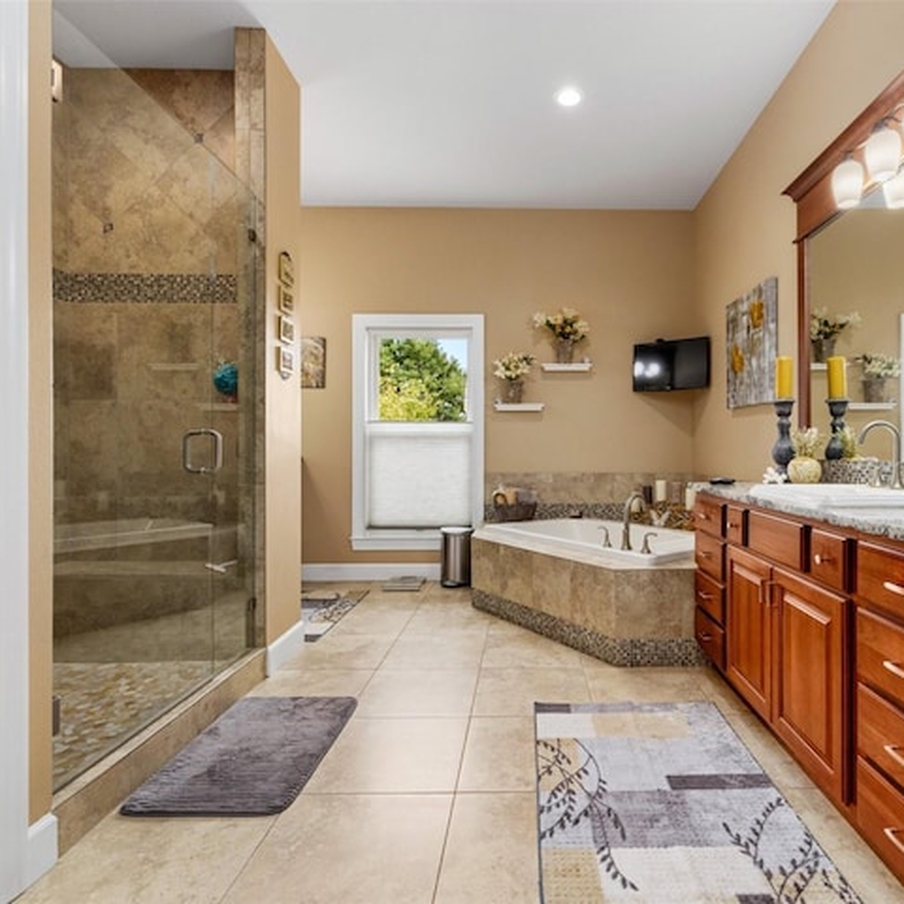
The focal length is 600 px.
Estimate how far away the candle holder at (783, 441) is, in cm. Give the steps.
Edge pixels: (783, 399), (783, 474)
Real size ≈ 34.4 cm
Apparent size = 474 - 399 = 75 px
Distance from the camera = focal length · real size / apparent size = 600 · 34.4 / 75 = 275.2 cm
